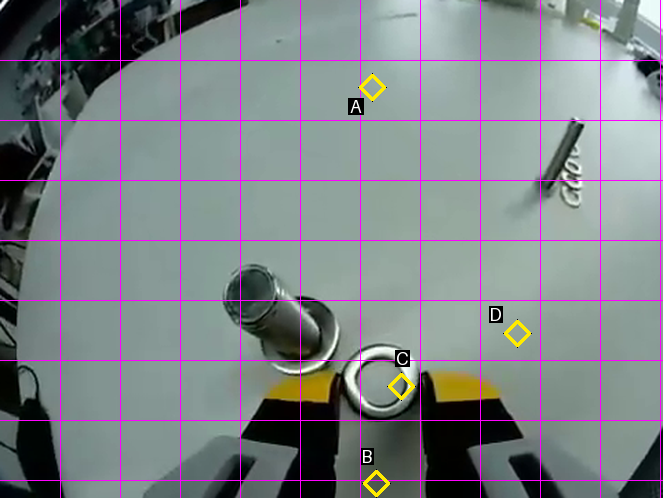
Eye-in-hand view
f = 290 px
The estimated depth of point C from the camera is 119 mm.
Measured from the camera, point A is 242 mm away.
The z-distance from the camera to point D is 119 mm.
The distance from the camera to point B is 98 mm.
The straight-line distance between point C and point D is 64 mm.
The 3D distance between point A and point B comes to 294 mm.
